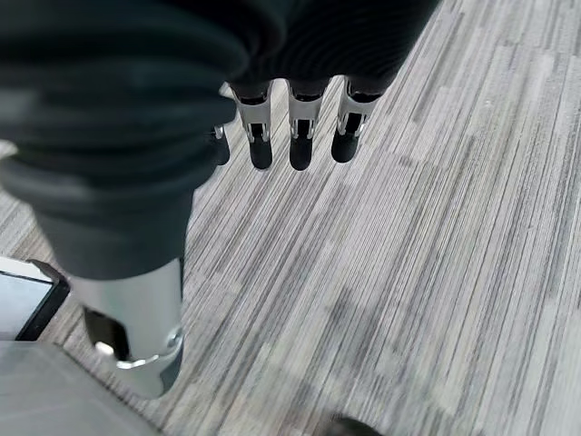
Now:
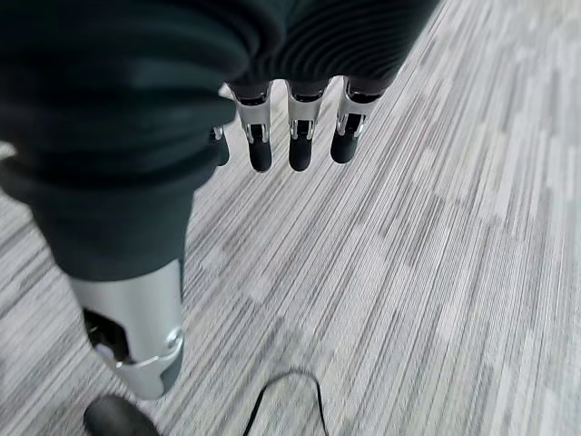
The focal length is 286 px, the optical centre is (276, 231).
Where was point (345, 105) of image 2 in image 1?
on the gripper
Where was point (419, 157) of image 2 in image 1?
out of view
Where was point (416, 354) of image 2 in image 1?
out of view
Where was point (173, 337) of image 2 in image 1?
on the gripper
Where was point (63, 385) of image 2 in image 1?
out of view
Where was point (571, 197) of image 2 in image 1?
out of view
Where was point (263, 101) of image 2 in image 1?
on the gripper
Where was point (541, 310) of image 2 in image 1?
out of view
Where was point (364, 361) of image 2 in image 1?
out of view
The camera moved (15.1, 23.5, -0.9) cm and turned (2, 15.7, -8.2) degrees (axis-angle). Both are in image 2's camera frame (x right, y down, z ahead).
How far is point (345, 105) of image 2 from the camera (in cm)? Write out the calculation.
In image 1: it moves with the camera, so can't triangulate
Depth ≈ 12.2 cm
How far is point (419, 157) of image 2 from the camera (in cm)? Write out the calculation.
In image 1: out of view, so can't triangulate
Depth ≈ 75.2 cm
